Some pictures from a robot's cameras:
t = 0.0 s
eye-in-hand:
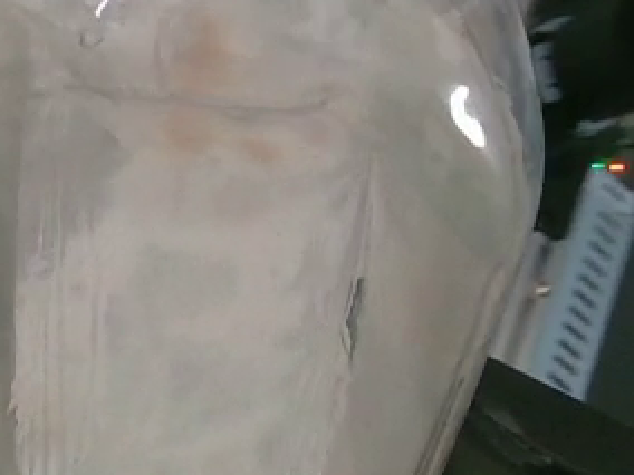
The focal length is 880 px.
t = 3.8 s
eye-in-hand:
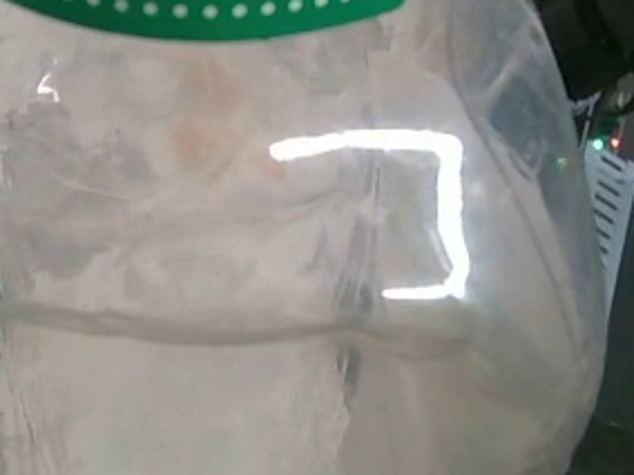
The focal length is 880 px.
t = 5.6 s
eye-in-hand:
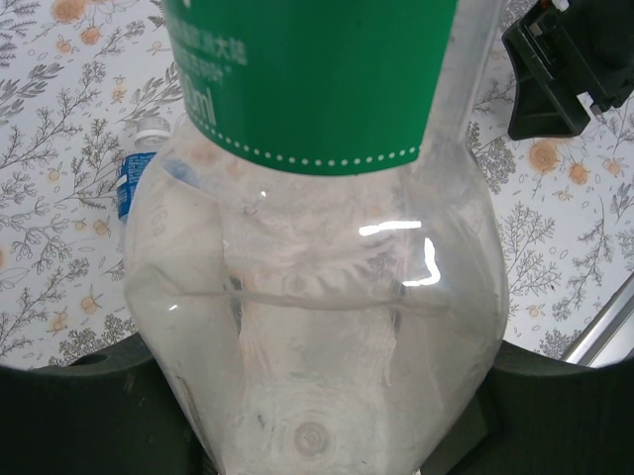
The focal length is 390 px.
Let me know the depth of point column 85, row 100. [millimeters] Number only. 370
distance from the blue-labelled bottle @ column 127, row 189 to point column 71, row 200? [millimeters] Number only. 97
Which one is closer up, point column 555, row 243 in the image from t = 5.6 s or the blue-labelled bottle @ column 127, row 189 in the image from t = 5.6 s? blue-labelled bottle @ column 127, row 189 in the image from t = 5.6 s
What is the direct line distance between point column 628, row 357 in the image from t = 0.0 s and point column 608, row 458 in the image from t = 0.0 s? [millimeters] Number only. 484
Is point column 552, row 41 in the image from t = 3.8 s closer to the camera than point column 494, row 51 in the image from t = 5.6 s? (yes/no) no
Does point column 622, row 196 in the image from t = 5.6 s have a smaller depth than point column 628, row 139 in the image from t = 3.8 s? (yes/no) yes
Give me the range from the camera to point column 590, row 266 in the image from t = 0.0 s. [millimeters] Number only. 536
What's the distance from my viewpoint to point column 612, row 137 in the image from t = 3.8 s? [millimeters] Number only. 623
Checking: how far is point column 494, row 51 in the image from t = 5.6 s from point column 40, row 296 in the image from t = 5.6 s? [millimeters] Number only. 496
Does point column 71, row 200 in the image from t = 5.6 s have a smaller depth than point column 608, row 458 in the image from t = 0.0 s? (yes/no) no
